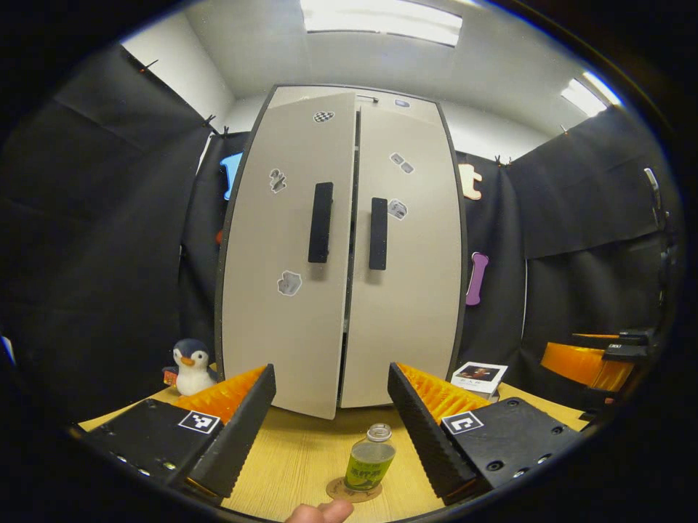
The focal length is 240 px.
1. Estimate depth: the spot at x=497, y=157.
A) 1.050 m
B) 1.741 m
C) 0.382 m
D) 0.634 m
A
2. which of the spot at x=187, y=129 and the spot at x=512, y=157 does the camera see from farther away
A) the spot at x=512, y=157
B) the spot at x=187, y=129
A
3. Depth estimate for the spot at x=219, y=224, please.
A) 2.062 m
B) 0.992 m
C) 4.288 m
B
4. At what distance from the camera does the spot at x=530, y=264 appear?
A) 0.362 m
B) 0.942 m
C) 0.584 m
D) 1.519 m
B
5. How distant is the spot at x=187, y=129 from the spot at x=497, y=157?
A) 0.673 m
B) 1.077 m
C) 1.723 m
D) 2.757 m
C
